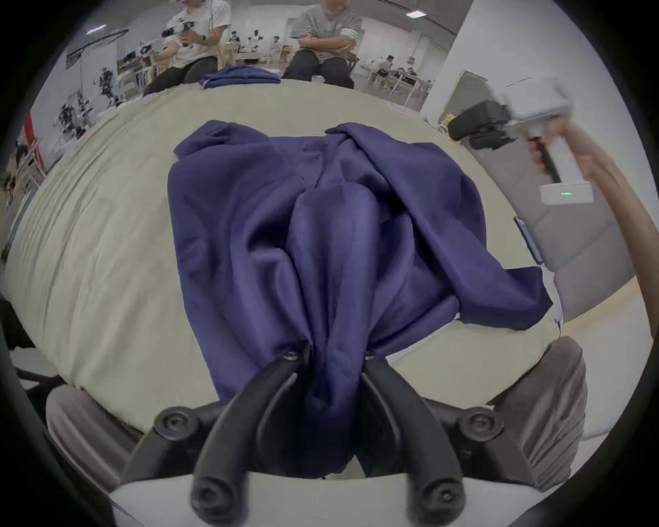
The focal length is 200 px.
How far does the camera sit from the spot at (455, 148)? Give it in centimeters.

55.9 cm

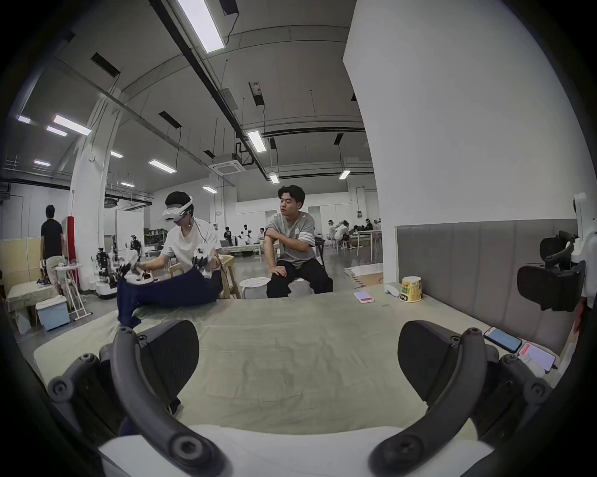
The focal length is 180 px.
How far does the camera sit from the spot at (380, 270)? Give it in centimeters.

306.5 cm

